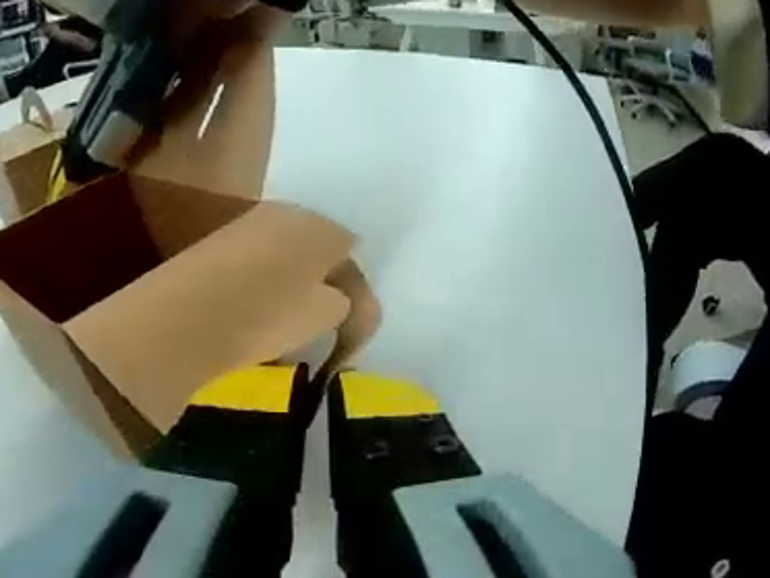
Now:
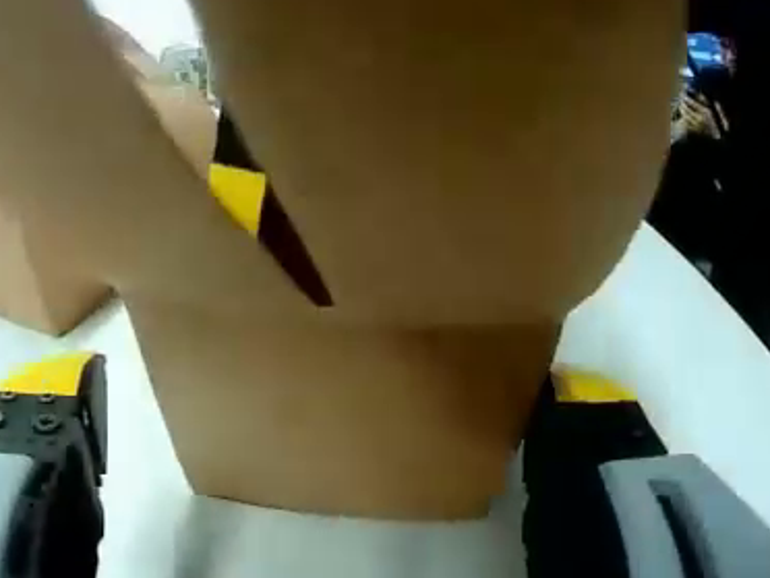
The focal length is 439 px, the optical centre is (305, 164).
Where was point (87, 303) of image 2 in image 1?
hidden
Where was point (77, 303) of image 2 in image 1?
hidden
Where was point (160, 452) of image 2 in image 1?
hidden
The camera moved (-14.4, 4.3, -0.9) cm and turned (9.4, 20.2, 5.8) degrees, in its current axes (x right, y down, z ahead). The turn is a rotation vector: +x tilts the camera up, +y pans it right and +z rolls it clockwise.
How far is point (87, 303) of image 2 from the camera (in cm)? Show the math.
In image 1: hidden, so can't triangulate
Estimated depth: about 21.3 cm
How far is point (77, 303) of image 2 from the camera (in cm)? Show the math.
In image 1: hidden, so can't triangulate
Estimated depth: about 20.5 cm
